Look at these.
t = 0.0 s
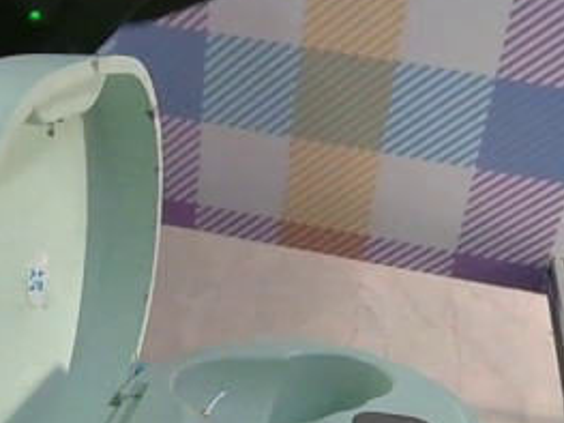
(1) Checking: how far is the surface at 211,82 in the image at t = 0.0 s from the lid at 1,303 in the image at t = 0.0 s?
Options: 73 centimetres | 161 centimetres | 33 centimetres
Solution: 73 centimetres
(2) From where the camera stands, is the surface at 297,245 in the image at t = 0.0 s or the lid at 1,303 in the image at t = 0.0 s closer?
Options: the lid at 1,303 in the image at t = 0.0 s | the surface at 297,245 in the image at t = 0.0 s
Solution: the lid at 1,303 in the image at t = 0.0 s
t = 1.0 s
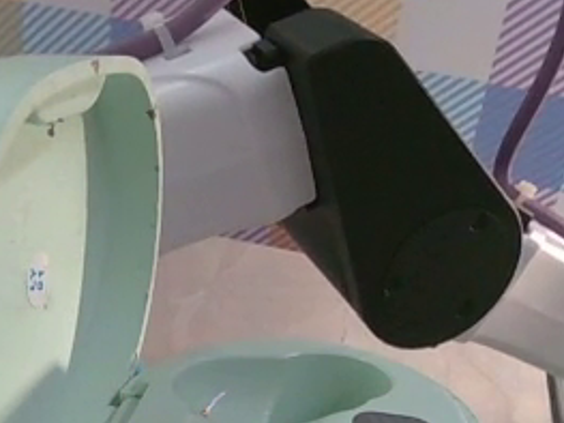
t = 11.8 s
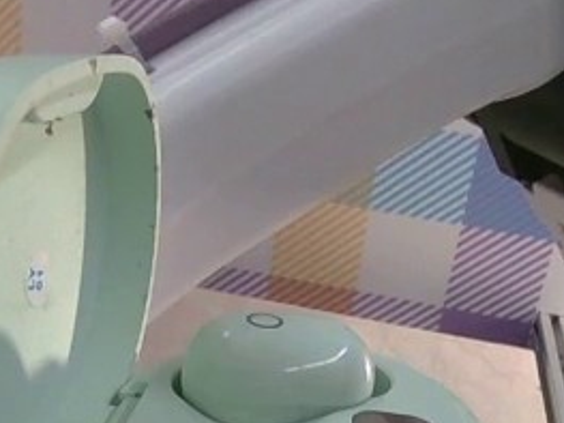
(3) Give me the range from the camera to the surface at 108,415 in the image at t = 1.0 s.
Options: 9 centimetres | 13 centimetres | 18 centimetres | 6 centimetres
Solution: 9 centimetres
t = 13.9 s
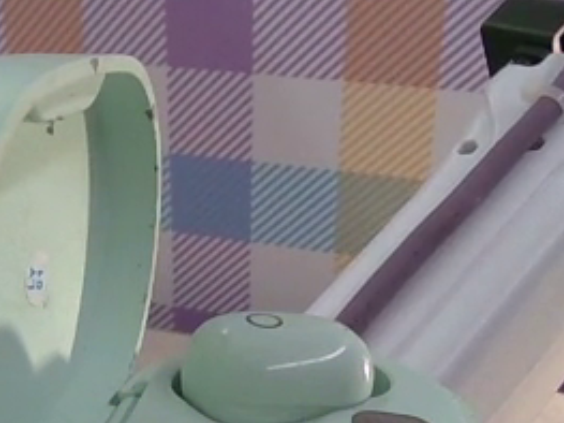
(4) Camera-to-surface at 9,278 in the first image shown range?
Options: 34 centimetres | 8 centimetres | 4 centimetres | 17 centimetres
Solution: 8 centimetres
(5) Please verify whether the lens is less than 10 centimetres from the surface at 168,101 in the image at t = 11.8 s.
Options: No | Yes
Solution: No
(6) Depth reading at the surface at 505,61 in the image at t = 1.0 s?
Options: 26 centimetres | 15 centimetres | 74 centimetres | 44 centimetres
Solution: 74 centimetres
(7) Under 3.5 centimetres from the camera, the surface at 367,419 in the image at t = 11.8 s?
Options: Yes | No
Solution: No
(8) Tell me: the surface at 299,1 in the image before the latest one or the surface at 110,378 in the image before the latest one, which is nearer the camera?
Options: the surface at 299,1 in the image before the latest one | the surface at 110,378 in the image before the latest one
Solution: the surface at 110,378 in the image before the latest one
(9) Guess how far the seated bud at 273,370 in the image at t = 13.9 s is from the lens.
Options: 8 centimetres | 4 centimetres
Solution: 8 centimetres
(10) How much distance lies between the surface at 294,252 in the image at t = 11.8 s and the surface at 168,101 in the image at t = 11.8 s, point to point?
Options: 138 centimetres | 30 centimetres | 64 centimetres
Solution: 64 centimetres
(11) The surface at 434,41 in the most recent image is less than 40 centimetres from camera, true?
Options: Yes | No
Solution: No
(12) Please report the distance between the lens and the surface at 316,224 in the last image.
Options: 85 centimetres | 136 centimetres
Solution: 85 centimetres
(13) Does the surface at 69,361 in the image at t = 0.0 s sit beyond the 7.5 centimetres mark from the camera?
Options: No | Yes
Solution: Yes
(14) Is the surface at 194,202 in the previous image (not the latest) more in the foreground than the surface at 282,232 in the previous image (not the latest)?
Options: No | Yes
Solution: Yes
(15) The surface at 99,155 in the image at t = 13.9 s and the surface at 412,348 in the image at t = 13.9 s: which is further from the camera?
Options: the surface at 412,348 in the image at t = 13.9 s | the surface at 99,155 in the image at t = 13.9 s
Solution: the surface at 412,348 in the image at t = 13.9 s
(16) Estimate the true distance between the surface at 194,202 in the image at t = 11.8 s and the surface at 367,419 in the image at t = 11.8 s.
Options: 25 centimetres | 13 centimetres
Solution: 13 centimetres
